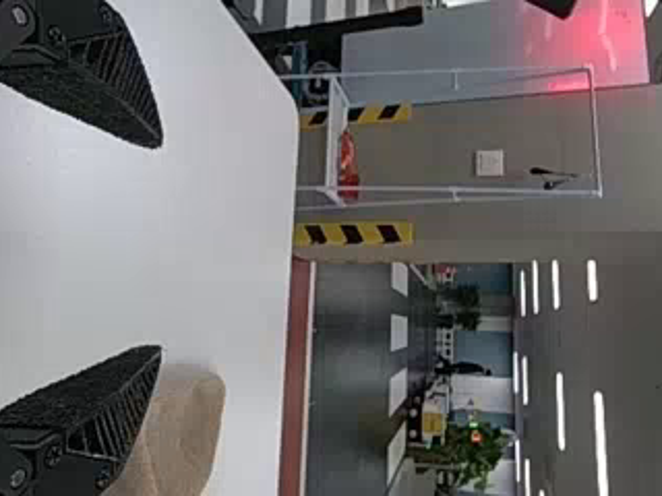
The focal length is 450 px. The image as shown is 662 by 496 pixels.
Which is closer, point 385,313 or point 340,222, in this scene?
point 340,222

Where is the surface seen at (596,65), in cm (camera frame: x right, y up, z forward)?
(125.4, 86.5, 208.5)

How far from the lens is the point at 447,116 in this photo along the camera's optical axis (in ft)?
7.310

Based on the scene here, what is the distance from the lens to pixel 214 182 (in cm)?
45.2

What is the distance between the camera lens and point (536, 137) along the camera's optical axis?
207.7 centimetres

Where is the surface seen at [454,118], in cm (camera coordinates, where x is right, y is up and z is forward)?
(61.2, 64.3, 221.7)

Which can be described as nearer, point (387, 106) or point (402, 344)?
point (387, 106)

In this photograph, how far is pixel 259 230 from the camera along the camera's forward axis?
548mm

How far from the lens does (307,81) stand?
2.488 metres

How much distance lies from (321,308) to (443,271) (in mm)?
11776

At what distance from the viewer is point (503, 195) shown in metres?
2.053

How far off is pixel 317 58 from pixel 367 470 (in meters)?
4.349

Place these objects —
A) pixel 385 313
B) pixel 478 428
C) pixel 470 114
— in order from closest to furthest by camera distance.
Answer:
pixel 470 114 < pixel 385 313 < pixel 478 428

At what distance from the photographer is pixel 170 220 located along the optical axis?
38.7 centimetres

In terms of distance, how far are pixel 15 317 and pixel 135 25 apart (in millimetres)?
237

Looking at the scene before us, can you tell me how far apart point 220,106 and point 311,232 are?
6.124 ft

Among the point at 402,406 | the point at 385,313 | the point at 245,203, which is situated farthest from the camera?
the point at 402,406

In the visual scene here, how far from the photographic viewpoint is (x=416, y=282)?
32.770 ft

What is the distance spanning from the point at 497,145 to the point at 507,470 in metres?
12.976

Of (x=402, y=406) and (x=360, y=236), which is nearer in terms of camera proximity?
(x=360, y=236)

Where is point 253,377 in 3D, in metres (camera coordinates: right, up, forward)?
(-0.091, -0.152, 0.528)

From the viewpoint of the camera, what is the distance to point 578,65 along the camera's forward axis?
210.5 centimetres

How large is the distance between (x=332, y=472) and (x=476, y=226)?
2624 millimetres
